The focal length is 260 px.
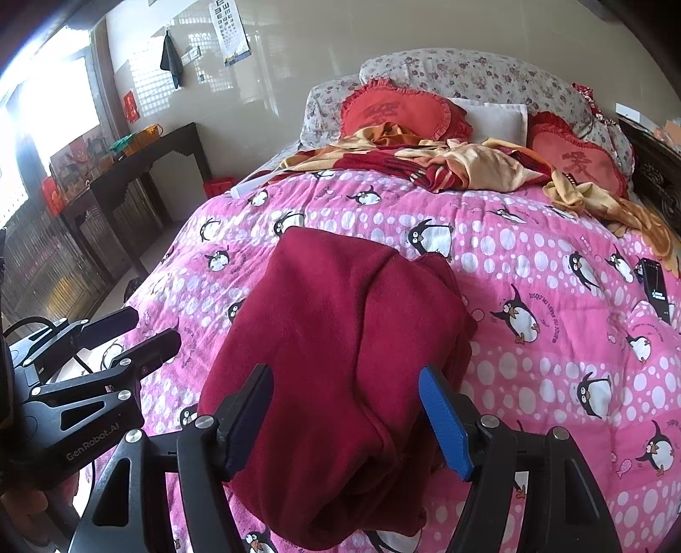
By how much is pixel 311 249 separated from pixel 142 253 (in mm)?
2292

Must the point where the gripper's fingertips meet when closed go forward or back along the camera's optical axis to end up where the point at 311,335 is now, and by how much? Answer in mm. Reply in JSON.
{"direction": "forward", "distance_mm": 63}

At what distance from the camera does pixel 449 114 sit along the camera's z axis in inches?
20.29

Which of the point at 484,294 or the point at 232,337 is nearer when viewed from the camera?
the point at 232,337

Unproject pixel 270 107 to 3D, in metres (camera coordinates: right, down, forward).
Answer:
(-0.393, -1.066, 1.111)

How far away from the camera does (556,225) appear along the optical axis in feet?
0.808

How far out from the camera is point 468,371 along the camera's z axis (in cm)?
20.0

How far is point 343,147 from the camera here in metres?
0.528

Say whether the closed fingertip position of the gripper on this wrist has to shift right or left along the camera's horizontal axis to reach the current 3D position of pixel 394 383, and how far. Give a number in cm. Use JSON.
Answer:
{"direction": "right", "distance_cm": 3.1}

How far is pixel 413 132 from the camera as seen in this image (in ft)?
1.856

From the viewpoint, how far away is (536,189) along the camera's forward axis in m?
0.319

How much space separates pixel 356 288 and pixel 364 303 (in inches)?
0.52

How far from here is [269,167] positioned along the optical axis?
29.98 inches

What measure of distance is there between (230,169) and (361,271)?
170.7cm

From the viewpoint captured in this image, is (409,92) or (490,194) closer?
(490,194)

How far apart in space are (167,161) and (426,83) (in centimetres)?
189.5

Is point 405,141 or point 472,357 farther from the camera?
point 405,141

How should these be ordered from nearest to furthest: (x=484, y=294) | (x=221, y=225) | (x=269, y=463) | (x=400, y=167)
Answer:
(x=269, y=463)
(x=484, y=294)
(x=400, y=167)
(x=221, y=225)

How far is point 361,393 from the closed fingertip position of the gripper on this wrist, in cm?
3.7

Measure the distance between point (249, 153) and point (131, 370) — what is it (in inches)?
64.63

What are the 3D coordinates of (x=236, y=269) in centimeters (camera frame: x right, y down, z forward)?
(-14.1, -4.4, 33.0)

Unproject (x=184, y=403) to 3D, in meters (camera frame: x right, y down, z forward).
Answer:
(-0.163, 0.105, 0.221)

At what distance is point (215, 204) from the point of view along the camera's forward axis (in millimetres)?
440

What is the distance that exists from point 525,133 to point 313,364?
88.6cm

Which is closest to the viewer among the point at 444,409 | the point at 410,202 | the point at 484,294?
the point at 444,409

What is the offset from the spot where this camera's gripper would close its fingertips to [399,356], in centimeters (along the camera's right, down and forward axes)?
(3.5, -0.2, 3.3)

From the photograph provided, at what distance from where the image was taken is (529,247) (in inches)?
8.88
